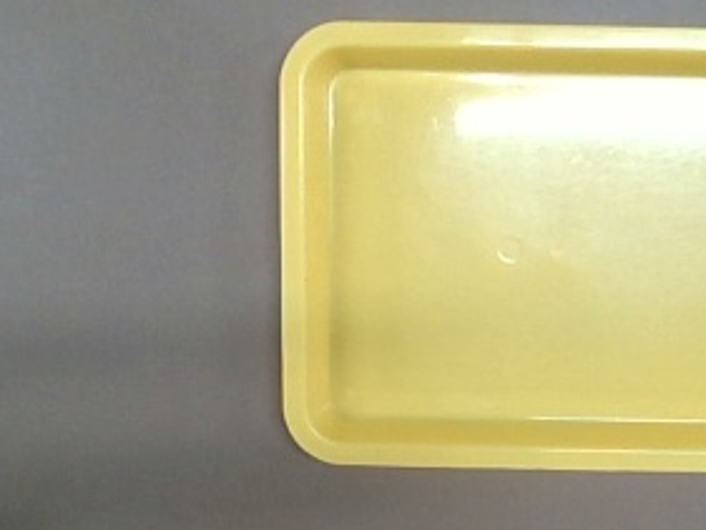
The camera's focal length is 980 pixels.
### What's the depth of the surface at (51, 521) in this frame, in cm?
66.0 cm

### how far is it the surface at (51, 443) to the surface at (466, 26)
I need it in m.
0.374 m

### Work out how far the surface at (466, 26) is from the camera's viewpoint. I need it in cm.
57.5 cm

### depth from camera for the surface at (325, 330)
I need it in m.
0.615 m

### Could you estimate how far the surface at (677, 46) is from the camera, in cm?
55.7 cm

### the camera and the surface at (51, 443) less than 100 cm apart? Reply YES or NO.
YES

